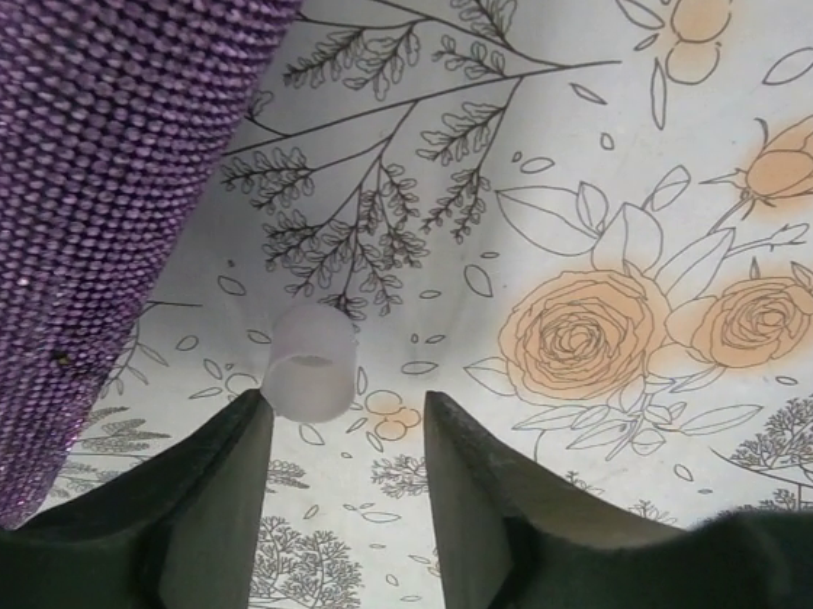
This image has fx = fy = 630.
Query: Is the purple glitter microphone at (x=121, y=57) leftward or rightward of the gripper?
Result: left
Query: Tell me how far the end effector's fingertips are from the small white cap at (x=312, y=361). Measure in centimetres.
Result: 2.0
